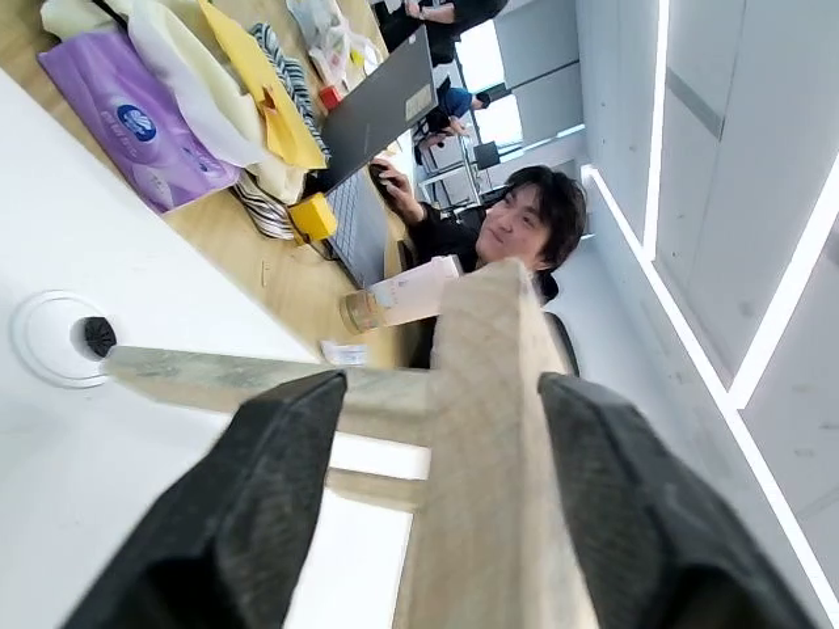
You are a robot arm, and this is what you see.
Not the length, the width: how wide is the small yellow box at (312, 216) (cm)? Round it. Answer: Approx. 5 cm.
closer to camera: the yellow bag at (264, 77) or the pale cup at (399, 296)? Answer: The yellow bag.
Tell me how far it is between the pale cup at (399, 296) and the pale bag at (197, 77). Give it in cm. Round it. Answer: Approx. 33 cm.
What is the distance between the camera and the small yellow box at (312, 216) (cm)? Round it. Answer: Approx. 50 cm.
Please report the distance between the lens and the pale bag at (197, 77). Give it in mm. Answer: Approx. 302 mm.
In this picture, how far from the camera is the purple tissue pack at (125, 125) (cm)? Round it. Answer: Approx. 28 cm.
